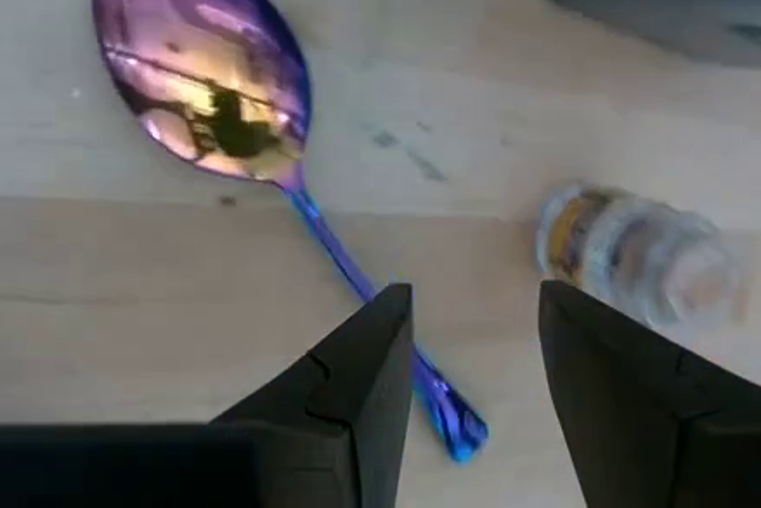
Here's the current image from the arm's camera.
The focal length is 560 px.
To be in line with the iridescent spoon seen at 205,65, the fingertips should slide 6 centimeters left.
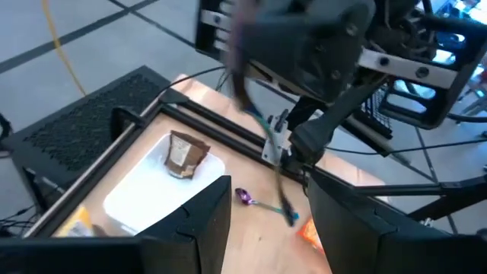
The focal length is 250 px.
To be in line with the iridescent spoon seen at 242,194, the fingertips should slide 2 centimeters left.
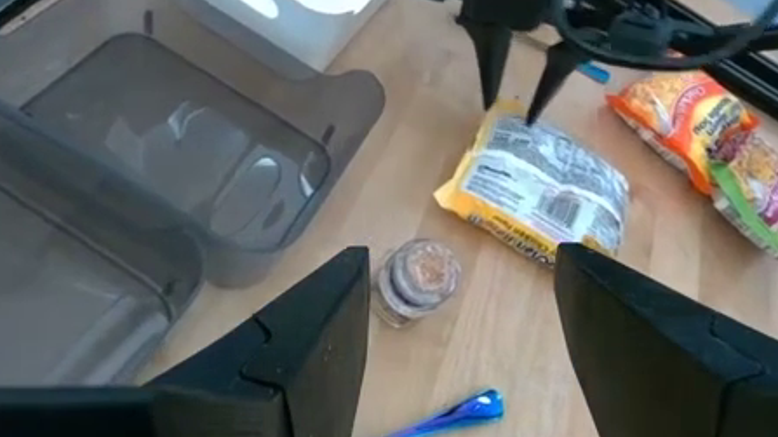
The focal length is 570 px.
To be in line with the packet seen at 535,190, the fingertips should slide 8 centimeters right.
